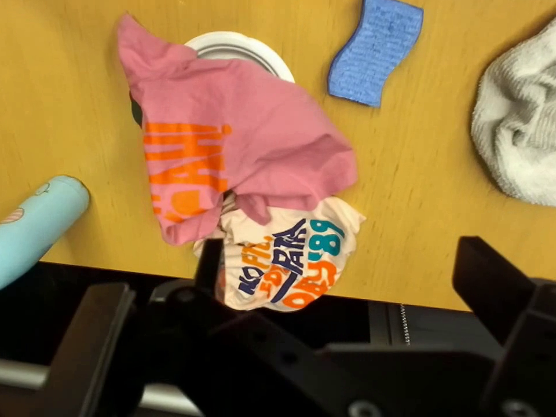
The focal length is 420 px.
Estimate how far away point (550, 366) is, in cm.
8.2
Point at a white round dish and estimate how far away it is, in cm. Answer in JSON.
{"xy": [266, 54], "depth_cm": 48.5}
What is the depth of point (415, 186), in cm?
56.6
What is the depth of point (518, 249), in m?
0.594
